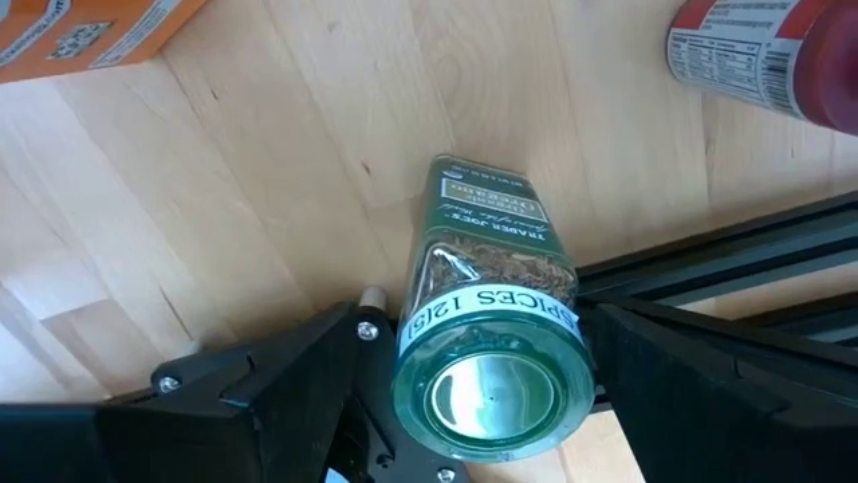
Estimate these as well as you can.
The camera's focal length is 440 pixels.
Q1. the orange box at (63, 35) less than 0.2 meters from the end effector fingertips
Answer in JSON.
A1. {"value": true}

